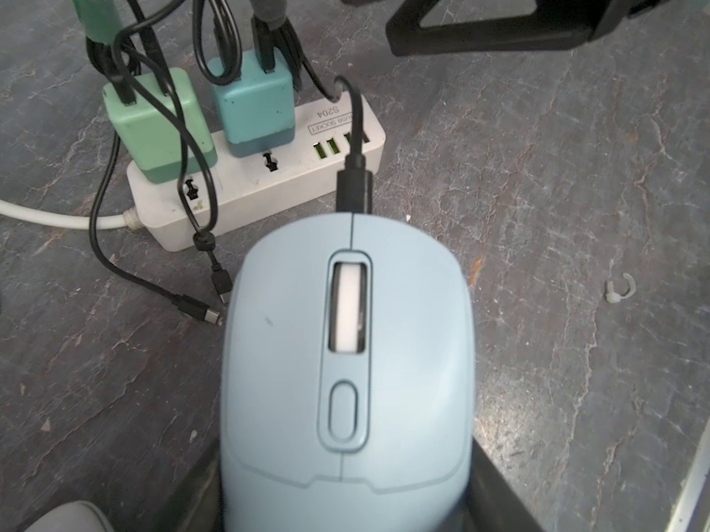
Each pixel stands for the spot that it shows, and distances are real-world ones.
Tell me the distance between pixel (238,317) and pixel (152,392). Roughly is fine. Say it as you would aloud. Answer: Fourteen centimetres
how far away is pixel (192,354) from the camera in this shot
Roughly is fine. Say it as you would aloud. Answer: Nineteen centimetres
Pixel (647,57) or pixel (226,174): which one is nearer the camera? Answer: Pixel (226,174)
